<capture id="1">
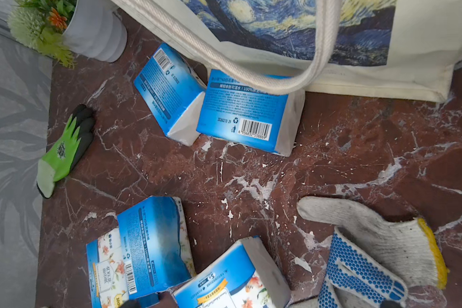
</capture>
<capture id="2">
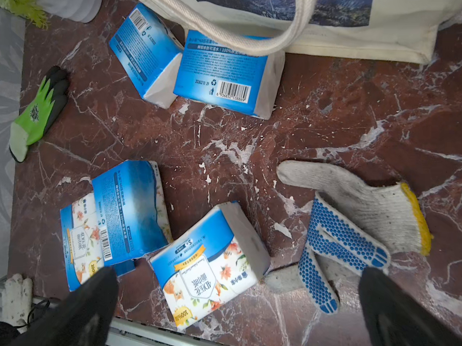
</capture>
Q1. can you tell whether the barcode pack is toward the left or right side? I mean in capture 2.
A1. left

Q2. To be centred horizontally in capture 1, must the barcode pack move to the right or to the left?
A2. right

